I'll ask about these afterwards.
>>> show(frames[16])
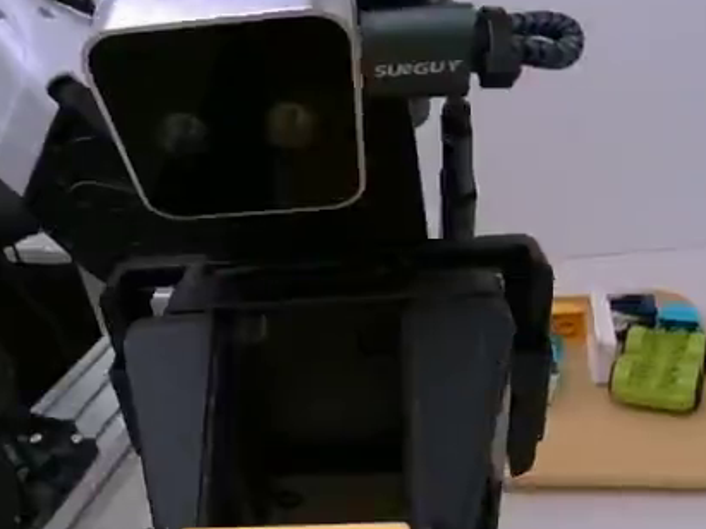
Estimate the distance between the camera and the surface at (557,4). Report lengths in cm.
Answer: 69.4 cm.
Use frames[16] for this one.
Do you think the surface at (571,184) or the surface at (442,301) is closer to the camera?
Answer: The surface at (442,301).
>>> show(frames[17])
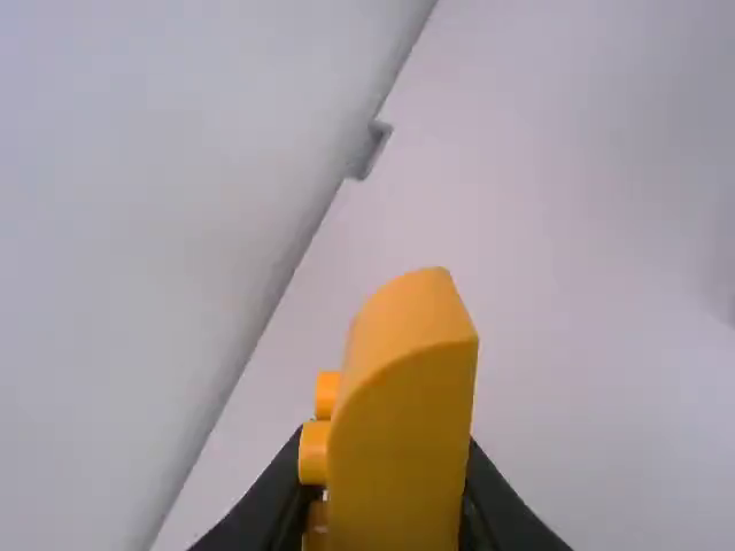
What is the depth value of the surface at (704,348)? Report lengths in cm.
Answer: 26.1 cm.
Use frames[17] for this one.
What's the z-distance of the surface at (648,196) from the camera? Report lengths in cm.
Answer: 30.2 cm.
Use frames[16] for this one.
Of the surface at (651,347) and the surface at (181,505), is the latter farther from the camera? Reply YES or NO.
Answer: NO.
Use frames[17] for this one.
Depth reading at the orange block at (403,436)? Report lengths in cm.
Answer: 5.8 cm.
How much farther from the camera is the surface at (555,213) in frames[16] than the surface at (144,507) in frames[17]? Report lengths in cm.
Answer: 28.9 cm.
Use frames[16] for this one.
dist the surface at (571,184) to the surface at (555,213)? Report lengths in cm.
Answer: 3.6 cm.
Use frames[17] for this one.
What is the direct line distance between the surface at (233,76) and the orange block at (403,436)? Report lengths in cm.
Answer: 40.0 cm.
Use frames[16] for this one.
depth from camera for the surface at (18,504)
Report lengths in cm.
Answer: 44.4 cm.
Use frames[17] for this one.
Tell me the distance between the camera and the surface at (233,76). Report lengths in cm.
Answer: 38.3 cm.
